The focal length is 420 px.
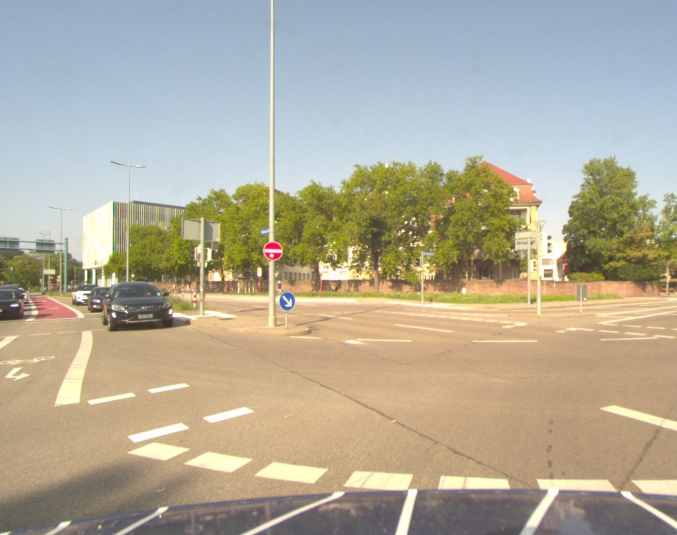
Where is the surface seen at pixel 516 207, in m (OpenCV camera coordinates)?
(28.80, -9.62, 62.55)

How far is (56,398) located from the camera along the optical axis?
7.14m

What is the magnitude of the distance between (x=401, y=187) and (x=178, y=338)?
44.5m

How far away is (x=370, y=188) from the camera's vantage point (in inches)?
2549

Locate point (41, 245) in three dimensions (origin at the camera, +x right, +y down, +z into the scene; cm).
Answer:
(-3624, -259, 6046)

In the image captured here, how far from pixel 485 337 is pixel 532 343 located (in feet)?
4.92

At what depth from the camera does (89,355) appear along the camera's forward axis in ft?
37.5

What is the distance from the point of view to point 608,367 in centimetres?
664

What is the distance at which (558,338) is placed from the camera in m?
10.1

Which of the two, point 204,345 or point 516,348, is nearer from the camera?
point 516,348

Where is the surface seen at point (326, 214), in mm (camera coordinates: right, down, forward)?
(-1072, -7621, 62169)

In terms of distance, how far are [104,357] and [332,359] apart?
5.71m

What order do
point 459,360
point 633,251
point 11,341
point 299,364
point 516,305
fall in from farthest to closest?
point 633,251 → point 516,305 → point 11,341 → point 299,364 → point 459,360

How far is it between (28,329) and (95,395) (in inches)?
559

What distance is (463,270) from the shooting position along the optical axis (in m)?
57.2

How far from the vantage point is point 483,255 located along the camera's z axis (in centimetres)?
6386

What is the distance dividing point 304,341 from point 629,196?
6462 cm

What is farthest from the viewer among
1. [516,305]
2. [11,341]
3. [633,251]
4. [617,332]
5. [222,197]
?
[222,197]

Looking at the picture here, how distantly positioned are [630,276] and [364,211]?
4101 cm

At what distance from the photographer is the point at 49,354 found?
39.2 ft

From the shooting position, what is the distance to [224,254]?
77100 mm

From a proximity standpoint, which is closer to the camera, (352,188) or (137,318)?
(137,318)

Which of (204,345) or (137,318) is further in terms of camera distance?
(137,318)
